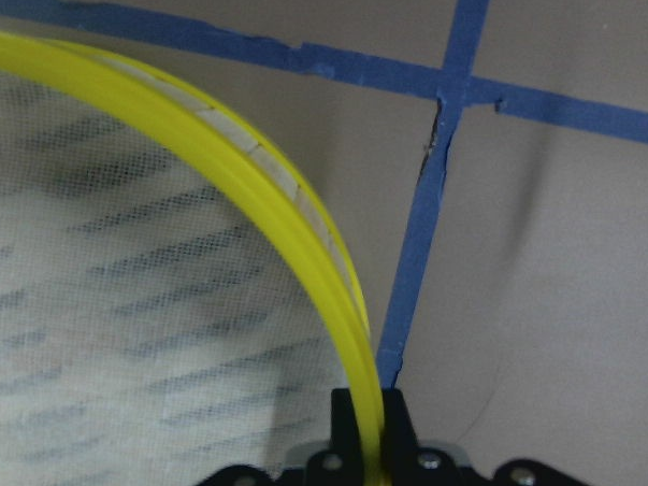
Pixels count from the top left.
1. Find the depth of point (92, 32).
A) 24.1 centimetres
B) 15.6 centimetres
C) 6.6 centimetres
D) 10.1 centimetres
B) 15.6 centimetres
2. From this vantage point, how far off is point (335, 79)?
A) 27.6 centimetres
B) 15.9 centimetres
B) 15.9 centimetres
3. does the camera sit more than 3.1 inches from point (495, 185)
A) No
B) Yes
B) Yes
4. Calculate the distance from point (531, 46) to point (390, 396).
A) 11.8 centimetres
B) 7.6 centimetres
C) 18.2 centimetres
A) 11.8 centimetres
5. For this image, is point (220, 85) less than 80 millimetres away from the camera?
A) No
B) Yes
A) No
